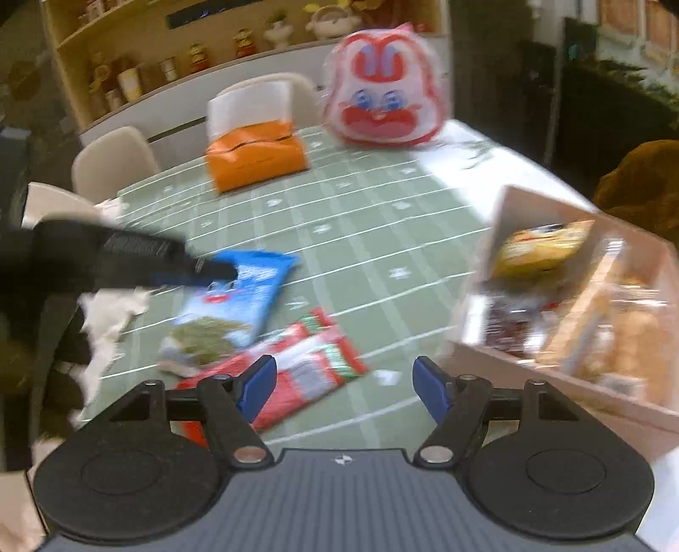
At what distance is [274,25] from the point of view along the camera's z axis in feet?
3.456

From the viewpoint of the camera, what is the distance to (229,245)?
368 mm

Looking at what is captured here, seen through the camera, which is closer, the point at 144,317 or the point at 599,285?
the point at 599,285

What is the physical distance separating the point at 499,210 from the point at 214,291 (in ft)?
0.897

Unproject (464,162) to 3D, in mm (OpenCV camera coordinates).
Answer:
(191, -194, 442)

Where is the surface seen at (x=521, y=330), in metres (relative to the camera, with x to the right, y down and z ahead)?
(0.134, 0.033, 0.209)

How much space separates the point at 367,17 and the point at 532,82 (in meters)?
1.329

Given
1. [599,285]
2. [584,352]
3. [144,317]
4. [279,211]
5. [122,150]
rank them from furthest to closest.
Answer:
[122,150] > [279,211] > [144,317] > [599,285] > [584,352]

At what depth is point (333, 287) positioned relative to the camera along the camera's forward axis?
295 mm

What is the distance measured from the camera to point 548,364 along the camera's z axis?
0.517 ft

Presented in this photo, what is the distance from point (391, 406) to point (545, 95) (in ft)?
7.896

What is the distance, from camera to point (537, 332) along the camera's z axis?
0.670 feet

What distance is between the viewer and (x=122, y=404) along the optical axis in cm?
6.7

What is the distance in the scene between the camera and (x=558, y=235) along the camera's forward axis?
0.227 m

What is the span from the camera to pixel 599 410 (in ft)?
0.400

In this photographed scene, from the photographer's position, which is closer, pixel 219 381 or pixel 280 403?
pixel 219 381

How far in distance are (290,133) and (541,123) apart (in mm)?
2207

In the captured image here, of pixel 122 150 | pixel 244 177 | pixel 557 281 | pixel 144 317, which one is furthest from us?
pixel 122 150

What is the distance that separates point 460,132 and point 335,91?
0.241 meters

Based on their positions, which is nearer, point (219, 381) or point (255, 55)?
point (219, 381)

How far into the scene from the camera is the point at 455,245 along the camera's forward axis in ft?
1.025

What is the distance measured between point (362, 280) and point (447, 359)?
0.464 ft

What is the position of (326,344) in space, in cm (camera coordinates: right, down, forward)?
(-1.3, 4.6, 24.8)
